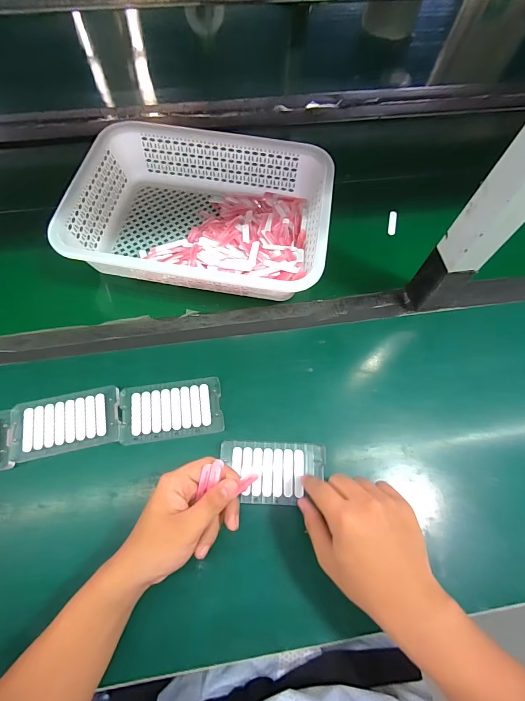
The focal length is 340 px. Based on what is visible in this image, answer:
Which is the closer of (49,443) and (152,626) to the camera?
(152,626)

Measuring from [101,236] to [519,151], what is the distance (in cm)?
52.1

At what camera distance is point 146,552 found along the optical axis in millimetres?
307

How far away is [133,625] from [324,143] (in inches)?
32.73

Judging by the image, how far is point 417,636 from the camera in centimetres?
27.7

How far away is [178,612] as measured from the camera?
0.346 metres

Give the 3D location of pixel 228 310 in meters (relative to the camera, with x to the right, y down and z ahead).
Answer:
(-0.049, -0.058, 0.491)

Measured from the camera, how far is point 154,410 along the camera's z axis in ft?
1.359

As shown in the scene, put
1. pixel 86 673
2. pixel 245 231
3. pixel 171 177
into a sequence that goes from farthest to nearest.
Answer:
pixel 171 177 > pixel 245 231 > pixel 86 673

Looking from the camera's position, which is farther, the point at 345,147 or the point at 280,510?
the point at 345,147

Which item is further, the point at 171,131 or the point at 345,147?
the point at 345,147

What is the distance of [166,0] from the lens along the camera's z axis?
86.4cm

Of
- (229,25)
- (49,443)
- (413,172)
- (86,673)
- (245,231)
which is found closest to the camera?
(86,673)

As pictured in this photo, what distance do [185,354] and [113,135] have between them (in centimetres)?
36.7

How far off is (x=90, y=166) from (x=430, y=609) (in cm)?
65.2

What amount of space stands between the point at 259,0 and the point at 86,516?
4.060ft

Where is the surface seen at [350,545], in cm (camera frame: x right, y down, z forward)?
(7.4, 16.5, 29.0)

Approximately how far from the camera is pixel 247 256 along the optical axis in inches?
19.59

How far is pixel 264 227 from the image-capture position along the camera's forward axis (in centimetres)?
52.8

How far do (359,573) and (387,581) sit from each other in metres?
0.023

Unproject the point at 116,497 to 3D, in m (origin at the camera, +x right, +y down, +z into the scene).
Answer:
(-0.165, 0.165, 0.383)

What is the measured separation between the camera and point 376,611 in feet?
0.926

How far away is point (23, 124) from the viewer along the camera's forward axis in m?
0.646
